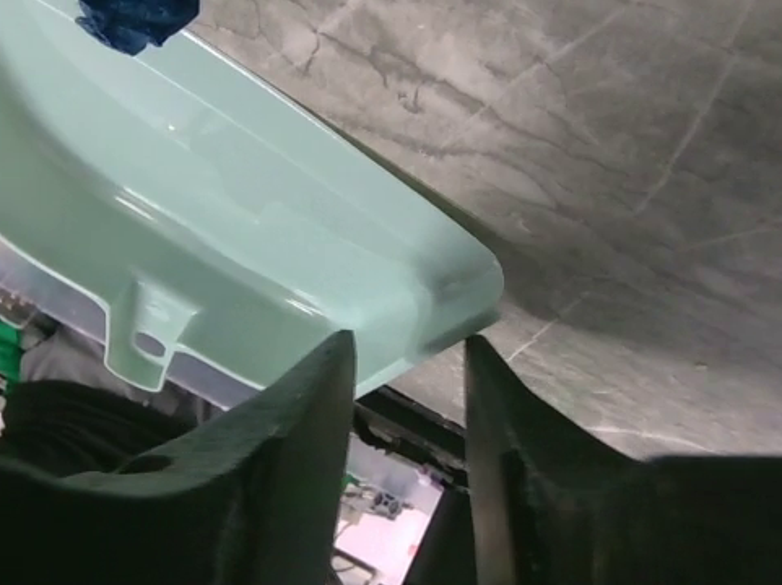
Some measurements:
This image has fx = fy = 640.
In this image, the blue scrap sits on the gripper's left.
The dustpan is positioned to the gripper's left.
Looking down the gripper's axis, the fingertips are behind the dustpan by 51 mm.
